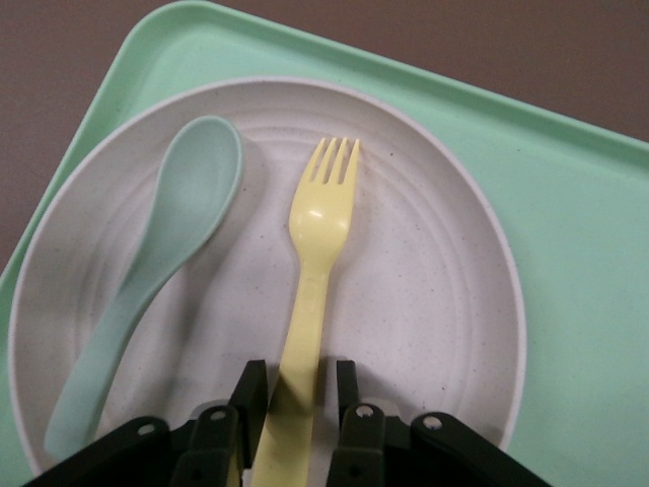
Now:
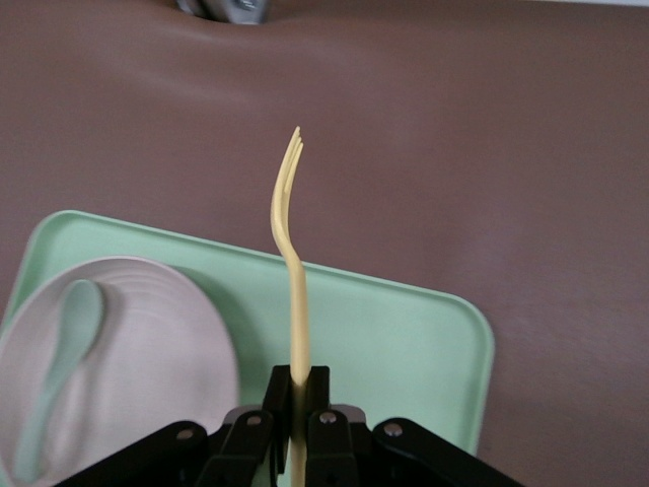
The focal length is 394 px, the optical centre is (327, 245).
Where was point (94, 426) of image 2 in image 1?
[189, 385]
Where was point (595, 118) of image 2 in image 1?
out of view
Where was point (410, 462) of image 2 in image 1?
on the gripper
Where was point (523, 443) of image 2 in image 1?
out of view
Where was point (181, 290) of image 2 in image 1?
[393, 166]
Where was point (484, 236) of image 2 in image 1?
out of view
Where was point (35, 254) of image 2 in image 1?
[125, 71]
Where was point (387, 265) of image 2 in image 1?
out of view
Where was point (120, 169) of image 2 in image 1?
out of view
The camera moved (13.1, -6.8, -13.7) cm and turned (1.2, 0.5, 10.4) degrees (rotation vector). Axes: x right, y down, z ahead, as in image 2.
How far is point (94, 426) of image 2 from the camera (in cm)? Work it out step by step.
Match in image 1: (189, 385)
Lens distortion: small
Without the rotation = (189, 385) rotated by (-1.2, -0.5, -10.4) degrees = (213, 418)
Shift in x = 213 − 94 = 119 px
Pixels from centre = 213 − 327 = -114 px
Depth = (focal length × move right − pixels from centre × move ahead) ÷ shift = (394 × 13.1 − (-114) × (-13.7)) ÷ 119 = (5161.4 − 1561.8) ÷ 119 = 3599.6 ÷ 119 = 30.2 cm
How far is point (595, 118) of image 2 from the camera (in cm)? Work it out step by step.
Match in image 1: out of view, so can't triangulate
Depth by eye ≈ 28.5 cm
